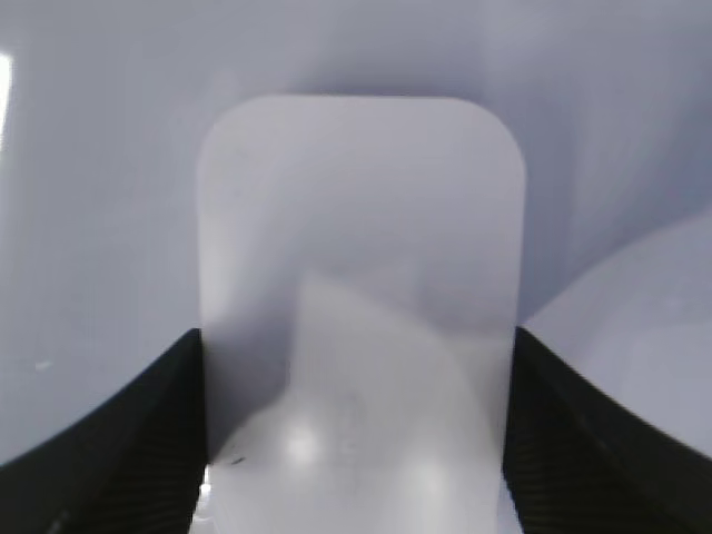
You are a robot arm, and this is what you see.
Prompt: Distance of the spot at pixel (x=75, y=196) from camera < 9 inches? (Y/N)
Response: Y.

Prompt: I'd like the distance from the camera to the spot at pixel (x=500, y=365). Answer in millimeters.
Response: 107 millimeters.

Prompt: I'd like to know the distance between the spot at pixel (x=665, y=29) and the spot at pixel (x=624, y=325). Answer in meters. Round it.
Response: 0.07 meters.

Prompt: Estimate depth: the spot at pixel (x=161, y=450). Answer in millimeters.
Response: 87 millimeters.

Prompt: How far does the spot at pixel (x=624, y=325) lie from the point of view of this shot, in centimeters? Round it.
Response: 14 centimeters.

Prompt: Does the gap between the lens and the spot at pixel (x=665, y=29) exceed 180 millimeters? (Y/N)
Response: N.

